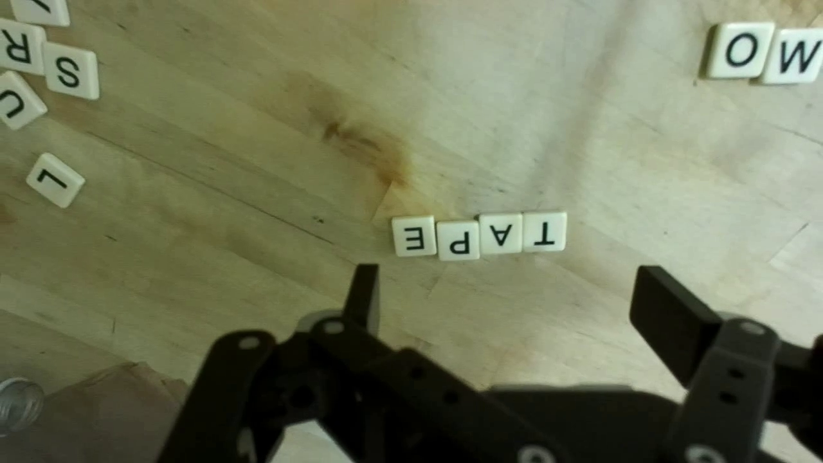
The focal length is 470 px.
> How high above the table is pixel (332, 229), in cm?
0.0 cm.
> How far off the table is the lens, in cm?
19.2 cm.
